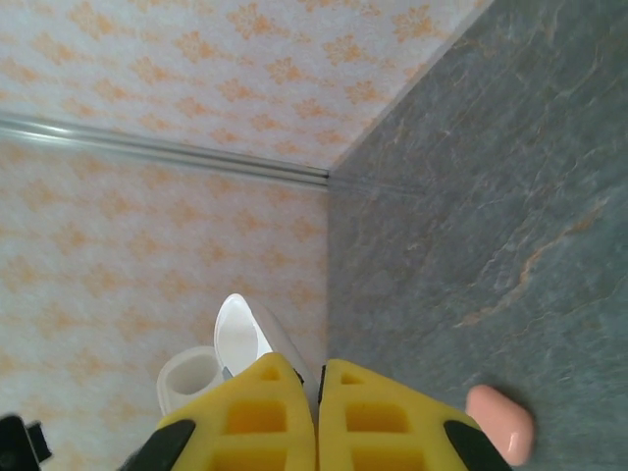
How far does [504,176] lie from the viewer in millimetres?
346

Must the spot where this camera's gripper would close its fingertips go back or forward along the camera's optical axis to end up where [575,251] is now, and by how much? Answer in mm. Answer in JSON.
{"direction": "forward", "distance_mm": 182}

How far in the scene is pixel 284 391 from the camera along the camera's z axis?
72 millimetres

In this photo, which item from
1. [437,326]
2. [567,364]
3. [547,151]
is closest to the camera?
[567,364]

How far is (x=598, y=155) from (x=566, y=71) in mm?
79

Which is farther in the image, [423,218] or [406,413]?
[423,218]

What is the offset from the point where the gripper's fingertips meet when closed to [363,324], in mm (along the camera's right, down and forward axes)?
(68, 103, 483)

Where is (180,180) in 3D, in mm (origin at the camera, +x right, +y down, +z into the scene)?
(-278, -105, 771)

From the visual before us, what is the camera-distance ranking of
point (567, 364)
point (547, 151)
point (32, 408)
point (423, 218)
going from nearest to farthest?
point (567, 364) → point (547, 151) → point (423, 218) → point (32, 408)

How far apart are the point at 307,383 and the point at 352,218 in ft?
1.922

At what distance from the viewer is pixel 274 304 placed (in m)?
0.768

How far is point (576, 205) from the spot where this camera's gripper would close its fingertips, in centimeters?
27.0

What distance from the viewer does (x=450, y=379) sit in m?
0.383

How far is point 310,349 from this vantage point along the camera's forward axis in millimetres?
769

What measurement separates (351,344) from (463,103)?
38.5cm

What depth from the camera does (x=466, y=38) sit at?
42.1 centimetres

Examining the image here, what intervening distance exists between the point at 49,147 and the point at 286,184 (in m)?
0.453

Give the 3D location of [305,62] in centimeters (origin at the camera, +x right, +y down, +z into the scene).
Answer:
(-1.7, -23.8, 53.6)

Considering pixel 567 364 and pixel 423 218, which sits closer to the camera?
pixel 567 364

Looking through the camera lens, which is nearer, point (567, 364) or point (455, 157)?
point (567, 364)

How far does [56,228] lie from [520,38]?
0.744m

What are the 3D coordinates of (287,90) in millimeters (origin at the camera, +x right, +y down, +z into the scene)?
(-47, -221, 597)

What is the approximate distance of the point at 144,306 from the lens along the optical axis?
68.7 cm

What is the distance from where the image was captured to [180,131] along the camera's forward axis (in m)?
0.721

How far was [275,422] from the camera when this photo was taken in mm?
71

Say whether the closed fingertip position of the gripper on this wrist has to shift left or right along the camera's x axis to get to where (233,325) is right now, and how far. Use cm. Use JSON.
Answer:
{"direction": "left", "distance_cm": 2.4}

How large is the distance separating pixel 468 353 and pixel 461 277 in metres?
0.074
